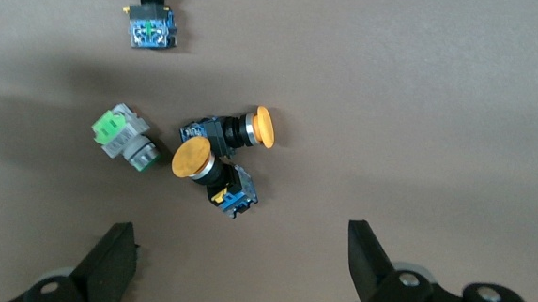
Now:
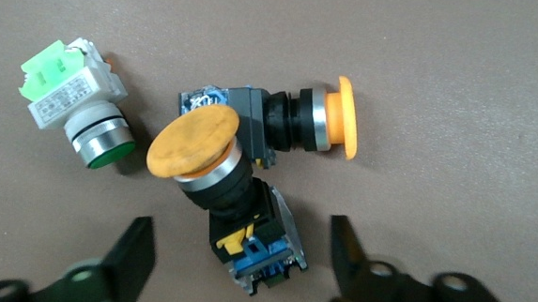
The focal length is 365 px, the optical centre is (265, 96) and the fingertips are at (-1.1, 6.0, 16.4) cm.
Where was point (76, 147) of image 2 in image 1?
[132, 163]
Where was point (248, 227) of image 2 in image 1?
[224, 189]
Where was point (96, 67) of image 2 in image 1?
[131, 119]
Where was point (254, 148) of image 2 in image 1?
[222, 150]
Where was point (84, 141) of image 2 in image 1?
[135, 160]
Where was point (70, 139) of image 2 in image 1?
[127, 159]
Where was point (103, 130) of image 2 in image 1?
[144, 153]
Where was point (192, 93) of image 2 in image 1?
[186, 128]
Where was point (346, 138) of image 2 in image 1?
[263, 140]
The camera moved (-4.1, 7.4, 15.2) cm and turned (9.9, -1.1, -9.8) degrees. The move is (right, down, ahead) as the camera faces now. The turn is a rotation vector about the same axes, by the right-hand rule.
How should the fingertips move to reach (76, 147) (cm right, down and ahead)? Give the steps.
Match in image 1: (132, 163)
Lens distortion: small
With the camera's turn undone = (132, 163) rotated by (-9.9, 1.1, 9.8) degrees = (119, 205)
Parallax in y = 205 − 147 = 58 px
Pixels from centre = 205 − 96 = 109 px
Depth = (focal length × move down − pixels from centre × move ahead) ÷ parallax = (365 × 7.4 − 109 × 15.2) ÷ 58 = (2701 − 1656.8) ÷ 58 = 1044.2 ÷ 58 = 18.0 cm
Right of the camera ≈ -9.5 cm
Down from the camera ≈ 2.6 cm
Offset = (right, down, depth) − fingertips = (-9.5, 2.6, 18.0) − (-1.1, 6.0, 16.4) = (-8.4, -3.4, 1.6) cm
Would the fingertips close on that exact spot? no
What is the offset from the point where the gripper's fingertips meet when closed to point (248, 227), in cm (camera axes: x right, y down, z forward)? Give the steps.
Match in image 1: (224, 189)
Lens distortion: small
With the camera's turn undone = (224, 189) rotated by (-9.9, 1.1, 9.8) degrees = (207, 251)
Parallax in x = 207 − 248 = -41 px
Pixels from centre = 207 − 265 = -58 px
Depth = (focal length × move right − pixels from centre × move ahead) ÷ parallax = (365 × (-4.1) − (-58) × 15.2) ÷ (-41) = (-1496.5 − (-881.6)) ÷ (-41) = -614.9 ÷ (-41) = 15.0 cm
Right of the camera = (x − centre x) × depth ÷ focal length = (248 − 265) × 15.0 ÷ 365 = -0.7 cm
Down from the camera = (y − centre y) × depth ÷ focal length = (227 − 96) × 15.0 ÷ 365 = 5.4 cm
Offset = (right, down, depth) − fingertips = (-0.7, 5.4, 15.0) − (-1.1, 6.0, 16.4) = (0.4, -0.6, -1.4) cm
Would the fingertips close on that exact spot? yes
